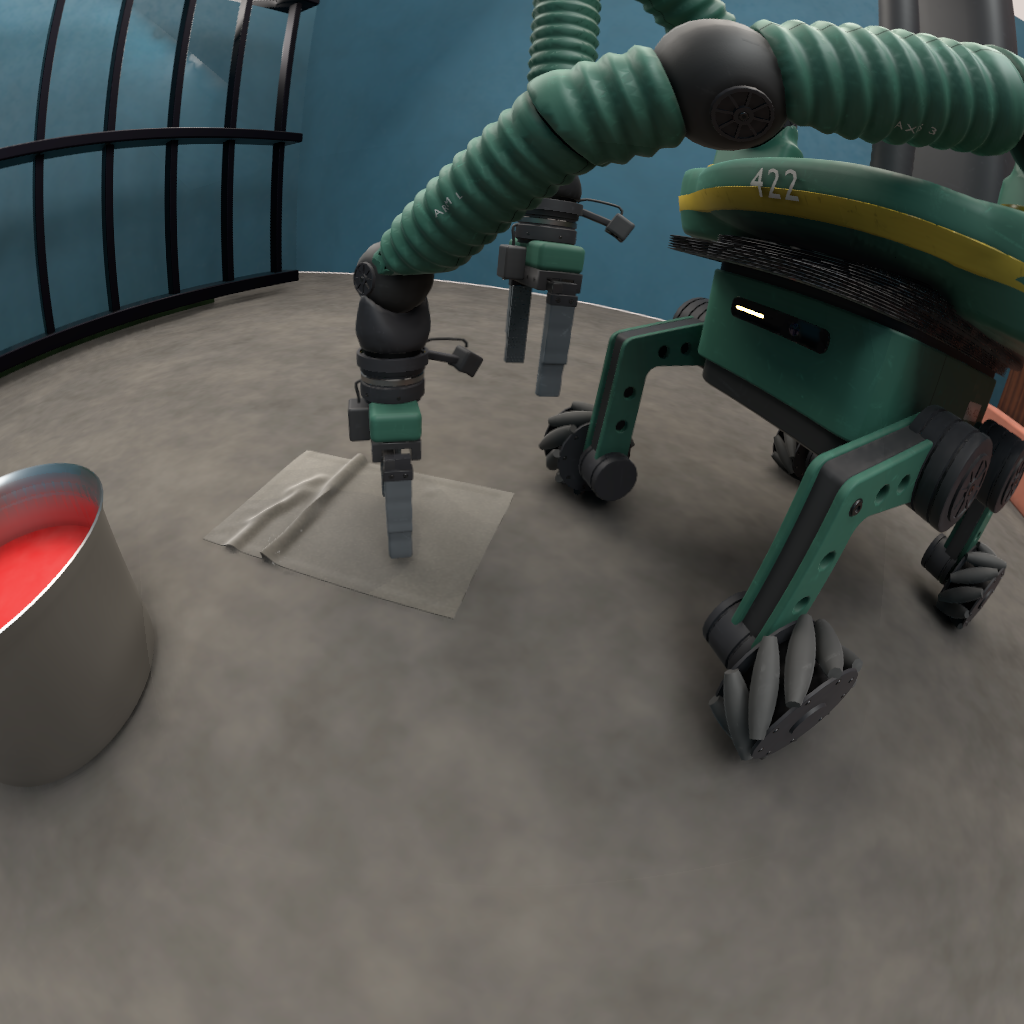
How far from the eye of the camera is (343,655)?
0.381 m

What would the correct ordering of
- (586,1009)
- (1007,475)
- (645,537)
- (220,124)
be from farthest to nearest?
(220,124), (645,537), (1007,475), (586,1009)

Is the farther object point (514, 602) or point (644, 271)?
point (644, 271)

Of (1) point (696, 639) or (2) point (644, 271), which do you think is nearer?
(1) point (696, 639)

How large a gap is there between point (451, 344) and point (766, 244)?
3.356 feet

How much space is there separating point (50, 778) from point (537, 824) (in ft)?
1.255

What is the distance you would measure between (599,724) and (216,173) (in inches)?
114.84

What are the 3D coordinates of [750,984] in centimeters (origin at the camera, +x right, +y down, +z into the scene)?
(15.3, 30.2, 16.7)

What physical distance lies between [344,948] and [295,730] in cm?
17.0

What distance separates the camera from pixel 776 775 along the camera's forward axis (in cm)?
30.7

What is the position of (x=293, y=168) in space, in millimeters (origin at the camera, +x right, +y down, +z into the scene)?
(-1329, -2090, 2152)

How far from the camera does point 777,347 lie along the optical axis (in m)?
0.367

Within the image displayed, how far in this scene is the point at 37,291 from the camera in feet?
3.812

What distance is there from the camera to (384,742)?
31.8 centimetres

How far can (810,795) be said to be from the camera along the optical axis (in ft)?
0.945

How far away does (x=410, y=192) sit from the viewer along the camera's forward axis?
236.4 centimetres

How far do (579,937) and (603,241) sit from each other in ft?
8.298

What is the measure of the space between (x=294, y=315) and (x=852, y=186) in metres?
1.759

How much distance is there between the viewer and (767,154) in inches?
15.84

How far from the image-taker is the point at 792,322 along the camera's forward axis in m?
0.343

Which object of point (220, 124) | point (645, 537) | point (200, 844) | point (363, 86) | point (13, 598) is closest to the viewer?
point (200, 844)

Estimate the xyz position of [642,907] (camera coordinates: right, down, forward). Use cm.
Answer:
(8.4, 25.6, 22.5)

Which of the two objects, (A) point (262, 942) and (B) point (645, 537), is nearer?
(A) point (262, 942)
